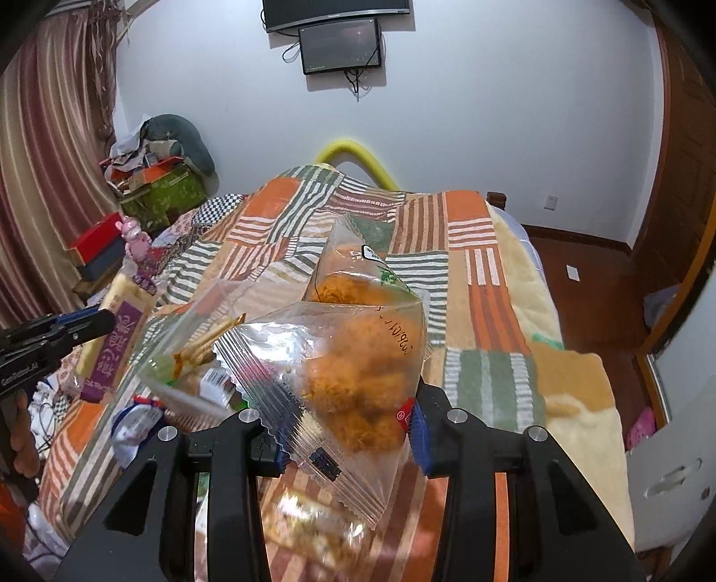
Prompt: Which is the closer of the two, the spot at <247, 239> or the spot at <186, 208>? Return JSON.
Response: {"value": "spot at <247, 239>"}

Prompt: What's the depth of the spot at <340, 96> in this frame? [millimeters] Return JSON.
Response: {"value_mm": 1153}

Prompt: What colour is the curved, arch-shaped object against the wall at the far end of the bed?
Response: It is yellow.

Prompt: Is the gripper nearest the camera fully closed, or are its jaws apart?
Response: Its jaws are apart, with a clear plastic package between them.

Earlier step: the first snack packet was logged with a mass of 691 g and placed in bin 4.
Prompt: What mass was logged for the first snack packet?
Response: The logged mass was 691 g.

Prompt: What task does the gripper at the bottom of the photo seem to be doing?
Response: It seems to be picking up or moving a packaged snack above a bed.

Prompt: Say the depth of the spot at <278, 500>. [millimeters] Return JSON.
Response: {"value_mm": 171}

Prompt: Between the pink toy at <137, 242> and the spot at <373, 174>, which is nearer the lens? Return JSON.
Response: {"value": "pink toy at <137, 242>"}

